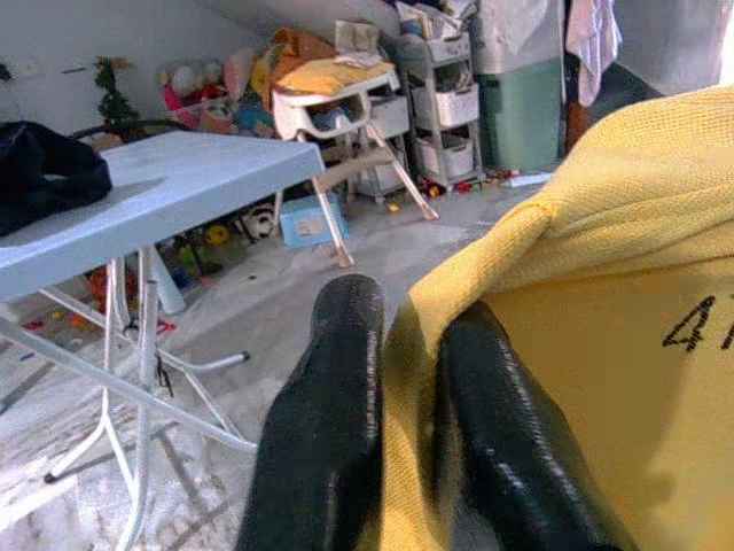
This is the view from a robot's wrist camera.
Which lies at the greater depth: the spot at pixel (220,418) or the spot at pixel (661,258)? the spot at pixel (220,418)
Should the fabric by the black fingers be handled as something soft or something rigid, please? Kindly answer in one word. Soft
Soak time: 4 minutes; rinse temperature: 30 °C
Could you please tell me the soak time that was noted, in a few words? 4 minutes
is the spot at pixel (48,160) more distant from the lens than the yellow cloth located at (595,300)
Yes or no? yes
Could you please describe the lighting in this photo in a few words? Bright, with some overexposed areas
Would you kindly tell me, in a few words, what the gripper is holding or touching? A yellow fabric item
